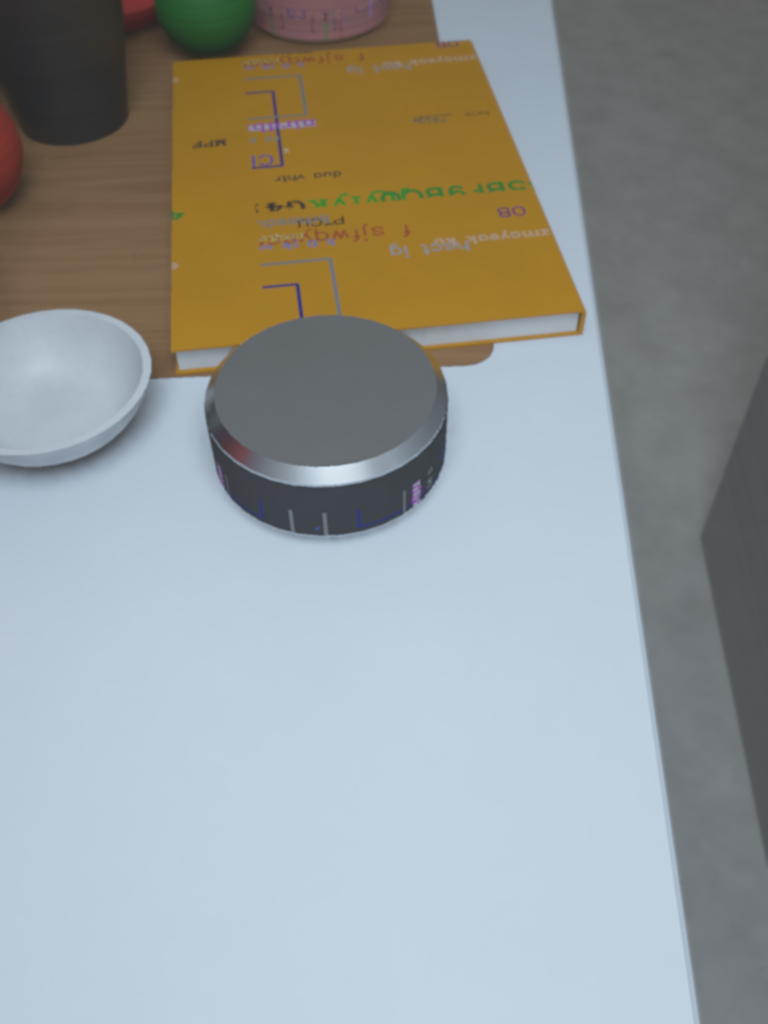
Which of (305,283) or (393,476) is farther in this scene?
(305,283)

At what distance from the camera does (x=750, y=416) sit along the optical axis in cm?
100.7

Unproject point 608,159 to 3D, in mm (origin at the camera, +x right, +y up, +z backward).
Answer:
(393, 618, -1727)

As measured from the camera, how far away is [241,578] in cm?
33.1

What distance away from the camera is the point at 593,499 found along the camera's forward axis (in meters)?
0.352

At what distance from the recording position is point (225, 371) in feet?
1.135

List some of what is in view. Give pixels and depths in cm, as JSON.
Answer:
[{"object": "bowl", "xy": [67, 384], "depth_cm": 38.8}, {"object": "can", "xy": [327, 425], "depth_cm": 32.8}]

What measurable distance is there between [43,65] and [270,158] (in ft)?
0.383

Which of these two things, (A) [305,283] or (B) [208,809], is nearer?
(B) [208,809]

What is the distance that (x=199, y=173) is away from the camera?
1.541 ft

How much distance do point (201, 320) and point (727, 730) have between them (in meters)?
0.809

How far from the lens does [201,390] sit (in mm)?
391

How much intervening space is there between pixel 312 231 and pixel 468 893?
0.291 m

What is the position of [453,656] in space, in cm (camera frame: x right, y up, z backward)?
(2.2, -4.6, -31.0)

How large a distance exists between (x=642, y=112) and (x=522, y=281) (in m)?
1.614

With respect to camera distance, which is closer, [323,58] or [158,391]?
[158,391]

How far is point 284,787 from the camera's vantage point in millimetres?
283

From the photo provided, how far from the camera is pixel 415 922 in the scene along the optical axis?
0.258 metres
